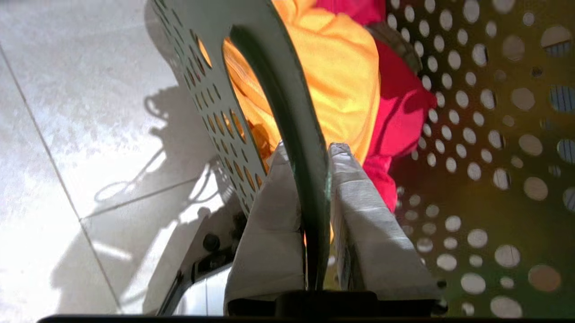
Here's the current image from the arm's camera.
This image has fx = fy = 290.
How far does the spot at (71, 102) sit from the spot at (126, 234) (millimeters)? Approx. 264 mm.
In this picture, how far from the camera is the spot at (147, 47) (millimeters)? Approx. 567 mm.
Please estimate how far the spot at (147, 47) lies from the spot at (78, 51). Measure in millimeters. Approx. 116 mm.
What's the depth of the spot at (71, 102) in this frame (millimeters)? Approx. 524 mm.
